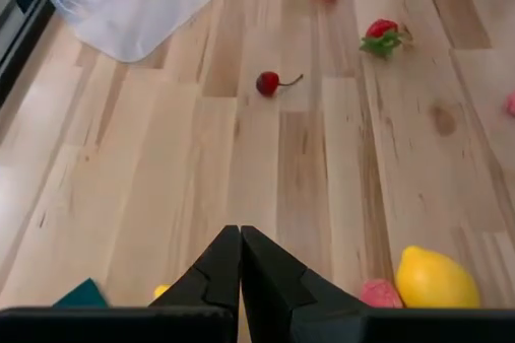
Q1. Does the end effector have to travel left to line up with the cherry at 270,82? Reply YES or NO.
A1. NO

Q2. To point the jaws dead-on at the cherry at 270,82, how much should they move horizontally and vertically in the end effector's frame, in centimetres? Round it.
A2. Go 5 centimetres to the right and 4 centimetres up.

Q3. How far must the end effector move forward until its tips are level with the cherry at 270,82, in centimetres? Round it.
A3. 25 centimetres along the approach axis.

